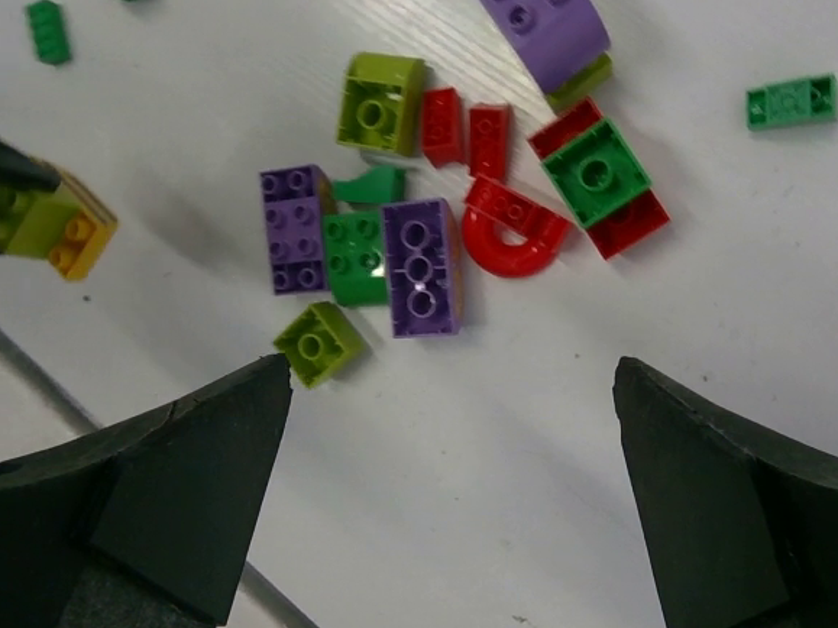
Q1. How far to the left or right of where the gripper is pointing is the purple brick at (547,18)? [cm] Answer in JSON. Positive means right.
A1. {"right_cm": 3.3}

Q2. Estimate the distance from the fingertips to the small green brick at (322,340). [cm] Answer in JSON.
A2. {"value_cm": 15.0}

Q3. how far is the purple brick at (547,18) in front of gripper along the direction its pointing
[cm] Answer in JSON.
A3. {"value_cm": 13.0}

